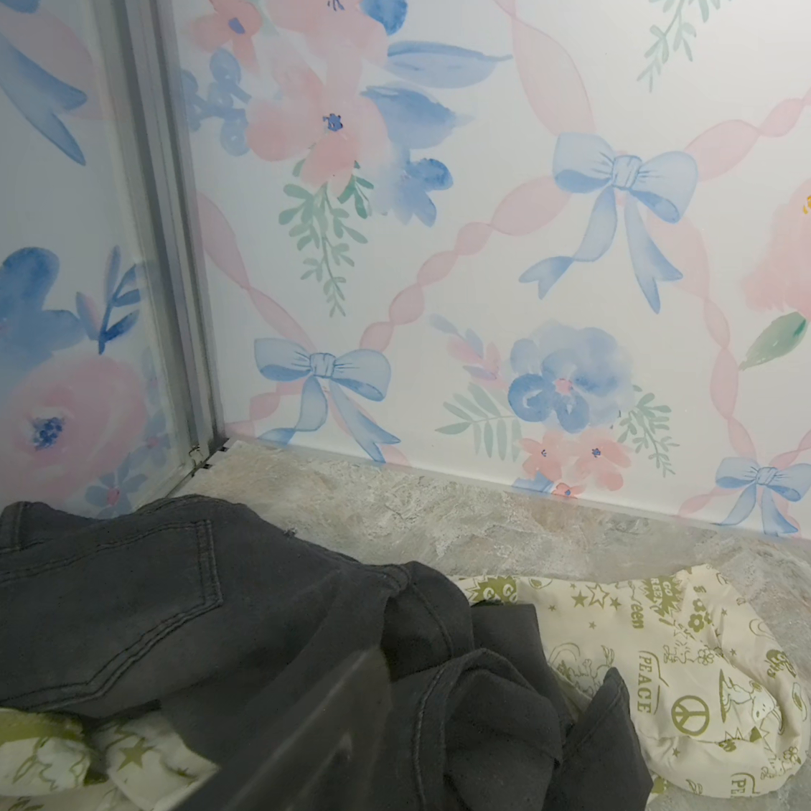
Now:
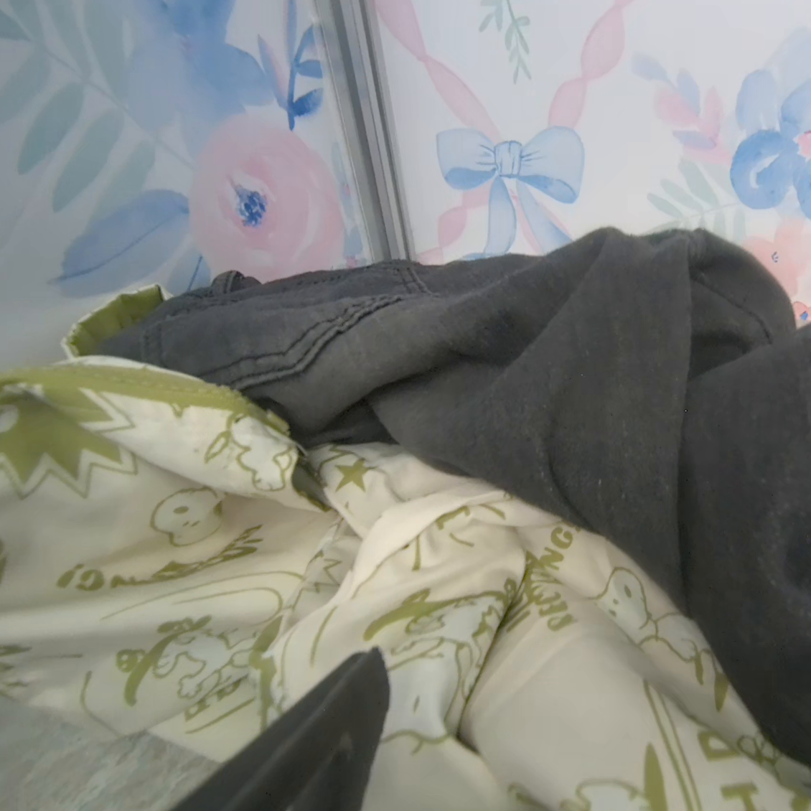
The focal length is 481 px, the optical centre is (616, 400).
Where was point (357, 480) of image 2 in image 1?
[136, 760]
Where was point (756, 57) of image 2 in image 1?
[523, 331]
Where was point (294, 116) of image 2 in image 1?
[105, 342]
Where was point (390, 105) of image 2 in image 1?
[208, 314]
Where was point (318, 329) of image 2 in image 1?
[117, 661]
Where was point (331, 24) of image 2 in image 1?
[155, 258]
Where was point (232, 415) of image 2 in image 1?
[38, 741]
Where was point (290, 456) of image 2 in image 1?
[84, 764]
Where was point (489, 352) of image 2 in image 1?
[248, 671]
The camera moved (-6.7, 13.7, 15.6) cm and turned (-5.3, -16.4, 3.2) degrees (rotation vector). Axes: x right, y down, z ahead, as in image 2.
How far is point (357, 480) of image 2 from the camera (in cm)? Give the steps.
Match in image 1: (136, 760)
Lens distortion: small, but non-square pixels can throw off triangulation
Depth: about 17.7 cm
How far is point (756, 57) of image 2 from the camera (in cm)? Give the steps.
Match in image 1: (523, 331)
Lens distortion: small, but non-square pixels can throw off triangulation
Depth: about 38.8 cm
